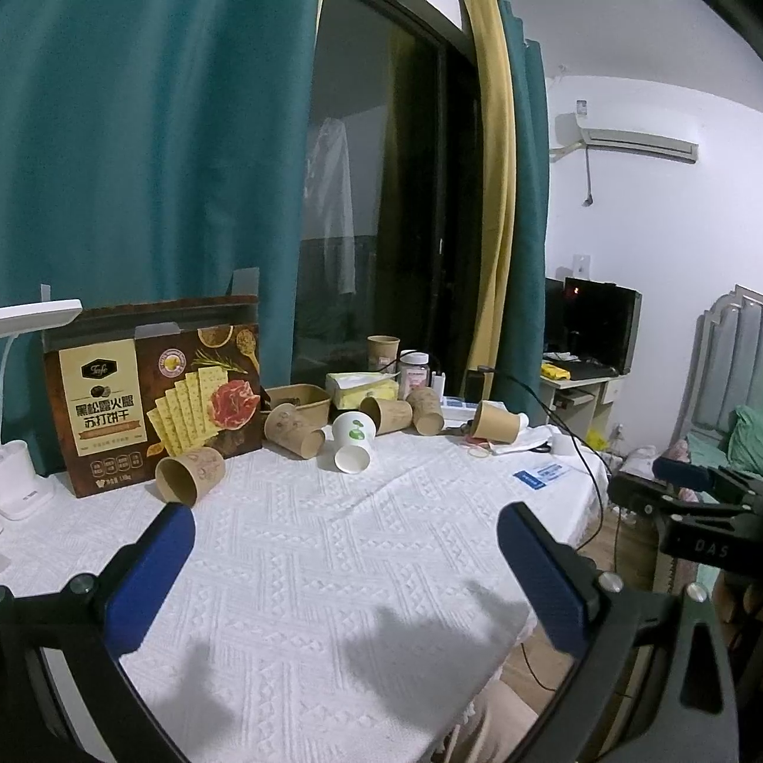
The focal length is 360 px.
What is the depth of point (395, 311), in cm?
140.0
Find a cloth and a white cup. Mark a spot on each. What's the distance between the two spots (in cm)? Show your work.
Cloth: pixel (327, 184), depth ≈ 137.4 cm
White cup: pixel (353, 430), depth ≈ 55.5 cm
Offset in the image plane ≈ 99.7 cm
Depth offset = 137.4 - 55.5 = 81.9 cm
Distance = √(offset in the image plane² + depth offset²) = √(99.7² + 81.9²) = 129.0 cm
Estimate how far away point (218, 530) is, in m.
0.40
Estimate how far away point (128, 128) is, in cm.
36.6
